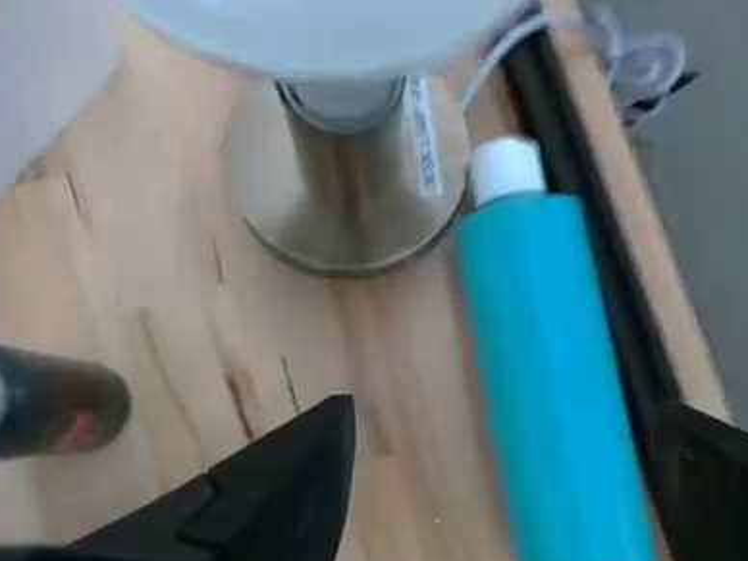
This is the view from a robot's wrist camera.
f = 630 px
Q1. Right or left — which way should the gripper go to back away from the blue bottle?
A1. left

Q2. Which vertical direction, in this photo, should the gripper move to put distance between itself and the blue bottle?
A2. up

